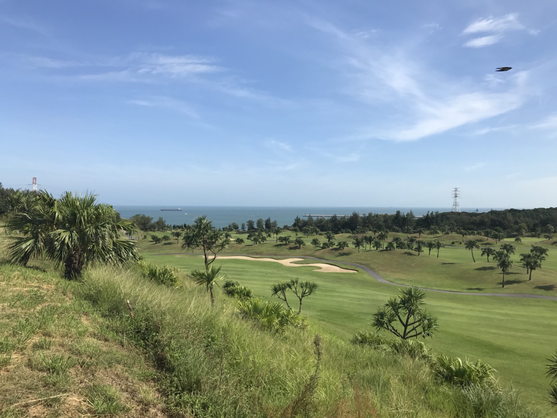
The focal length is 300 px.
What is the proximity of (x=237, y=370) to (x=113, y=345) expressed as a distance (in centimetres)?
231

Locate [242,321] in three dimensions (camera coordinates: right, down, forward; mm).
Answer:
(-1032, 3272, 8695)

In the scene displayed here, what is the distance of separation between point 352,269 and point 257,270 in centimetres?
1780

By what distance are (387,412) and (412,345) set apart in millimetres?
9068

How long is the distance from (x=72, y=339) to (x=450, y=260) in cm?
7399

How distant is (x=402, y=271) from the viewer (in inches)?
2101

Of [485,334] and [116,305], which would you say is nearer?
[116,305]

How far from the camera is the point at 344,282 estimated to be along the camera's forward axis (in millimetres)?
43438

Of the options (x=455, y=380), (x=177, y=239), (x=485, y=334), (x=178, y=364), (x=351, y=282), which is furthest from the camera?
(x=177, y=239)

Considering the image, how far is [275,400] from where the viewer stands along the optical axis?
4.77 metres

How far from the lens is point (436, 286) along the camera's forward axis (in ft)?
145

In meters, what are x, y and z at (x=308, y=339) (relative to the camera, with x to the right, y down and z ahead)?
(0.97, 4.21, 9.70)

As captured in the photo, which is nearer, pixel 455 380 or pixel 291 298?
pixel 455 380

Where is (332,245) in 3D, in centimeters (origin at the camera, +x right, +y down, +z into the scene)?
(1401, 942, 7769)

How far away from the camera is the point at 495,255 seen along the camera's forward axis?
5378 cm

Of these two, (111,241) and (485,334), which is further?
(485,334)

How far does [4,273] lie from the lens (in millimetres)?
8508

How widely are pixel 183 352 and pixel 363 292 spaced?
1337 inches

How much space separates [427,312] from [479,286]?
77.8 feet

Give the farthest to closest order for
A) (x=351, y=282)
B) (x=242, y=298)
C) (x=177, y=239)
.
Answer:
(x=177, y=239), (x=351, y=282), (x=242, y=298)

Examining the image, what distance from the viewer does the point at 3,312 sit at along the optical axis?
19.0 ft

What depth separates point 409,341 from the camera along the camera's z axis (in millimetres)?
13562

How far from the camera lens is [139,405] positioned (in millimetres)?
4160
